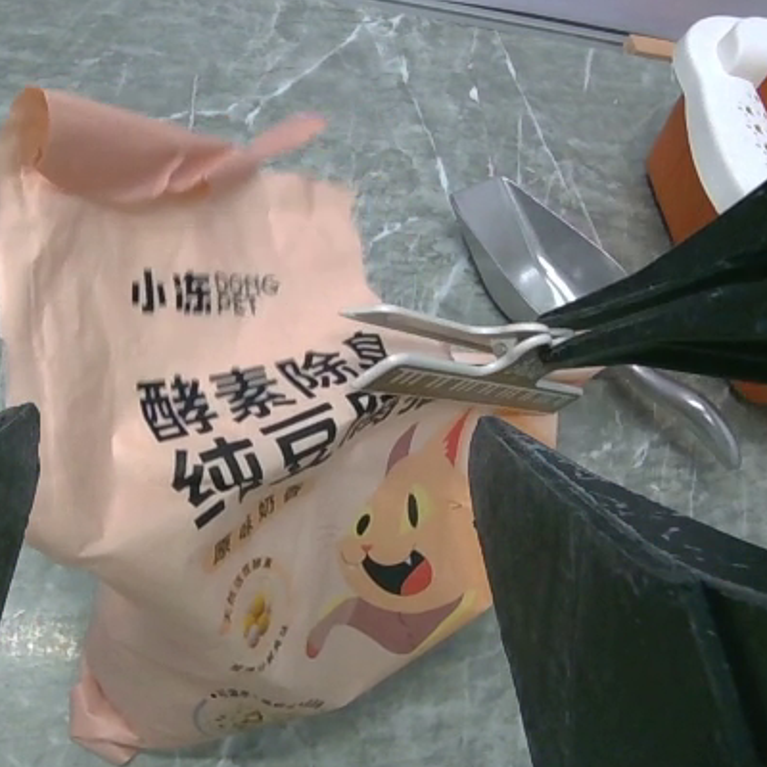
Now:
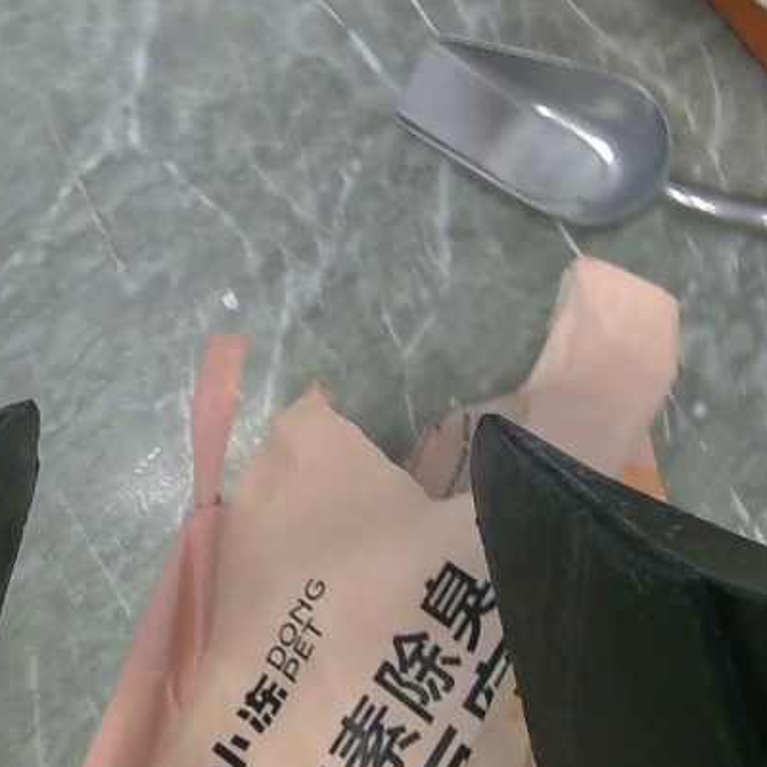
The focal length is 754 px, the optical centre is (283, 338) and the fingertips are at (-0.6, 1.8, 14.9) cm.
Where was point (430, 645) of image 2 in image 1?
[337, 359]
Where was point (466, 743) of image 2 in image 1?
[336, 420]
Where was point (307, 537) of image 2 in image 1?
[291, 257]
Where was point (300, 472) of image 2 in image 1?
[310, 222]
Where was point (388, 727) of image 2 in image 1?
[270, 391]
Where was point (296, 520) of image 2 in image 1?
[288, 240]
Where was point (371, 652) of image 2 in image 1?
[284, 348]
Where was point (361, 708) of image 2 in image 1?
[254, 371]
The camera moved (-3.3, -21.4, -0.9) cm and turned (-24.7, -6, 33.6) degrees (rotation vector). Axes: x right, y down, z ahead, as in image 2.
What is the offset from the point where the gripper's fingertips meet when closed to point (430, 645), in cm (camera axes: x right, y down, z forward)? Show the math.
Same point in image 1: (337, 359)
Lens distortion: small
With the camera's turn undone = (337, 359) rotated by (24.7, 6, -33.6) degrees = (325, -29)
Parallax in y = -29 - 645 = -674 px
Pixels from centre = -29 - 338 = -367 px
Depth = (focal length * move down - pixels from centre * move ahead) / parallax = (754 * (-21.4) - (-367) * (-0.9)) / (-674) = (-16135.6 - 330.3) / (-674) = -16465.9 / (-674) = 24.4 cm
Right of the camera = (x - centre x) * depth / focal length = (430 - 283) * 24.4 / 754 = 4.8 cm
Down from the camera = (y - centre y) * depth / focal length = (645 - 338) * 24.4 / 754 = 9.9 cm
From the fingertips = (right, down, depth) - fingertips = (4.8, 9.9, 24.4) - (-0.6, 1.8, 14.9) = (5.4, 8.1, 9.5) cm
If I closed now, would that point be between the fingertips? no
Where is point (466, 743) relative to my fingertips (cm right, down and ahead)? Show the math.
Same point in image 1: (336, 420)
Lens distortion: small
With the camera's turn undone = (336, 420) rotated by (24.7, 6, -33.6) degrees = (359, 32)
Parallax in y = 32 - 743 = -711 px
Pixels from centre = 32 - 338 = -306 px
Depth = (focal length * move down - pixels from centre * move ahead) / parallax = (754 * (-21.4) - (-306) * (-0.9)) / (-711) = (-16135.6 - 275.4) / (-711) = -16411 / (-711) = 23.1 cm
Right of the camera: about 5.7 cm
Down from the camera: about 12.6 cm
From the fingertips = (right, down, depth) - fingertips = (5.7, 12.6, 23.1) - (-0.6, 1.8, 14.9) = (6.3, 10.8, 8.2) cm
If I closed now, would that point be between the fingertips? no
